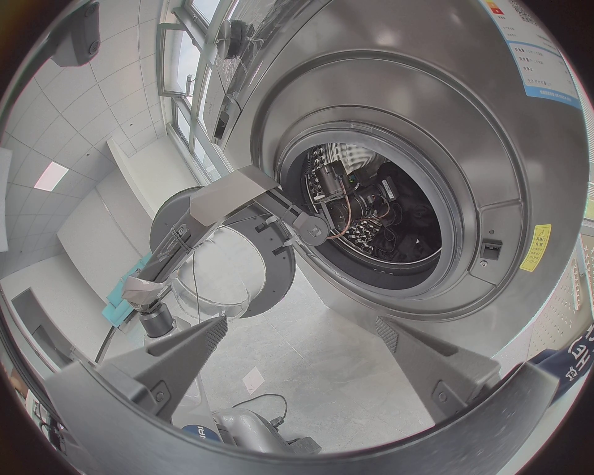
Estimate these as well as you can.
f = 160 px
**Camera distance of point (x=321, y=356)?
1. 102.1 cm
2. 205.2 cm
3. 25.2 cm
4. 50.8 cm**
4

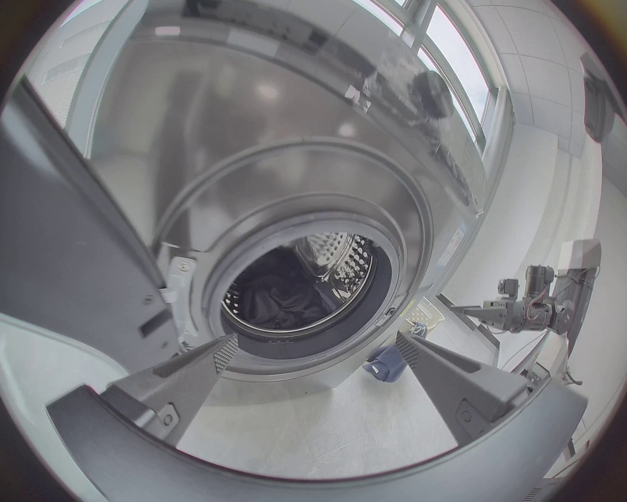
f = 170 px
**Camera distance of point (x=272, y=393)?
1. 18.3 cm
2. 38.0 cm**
2

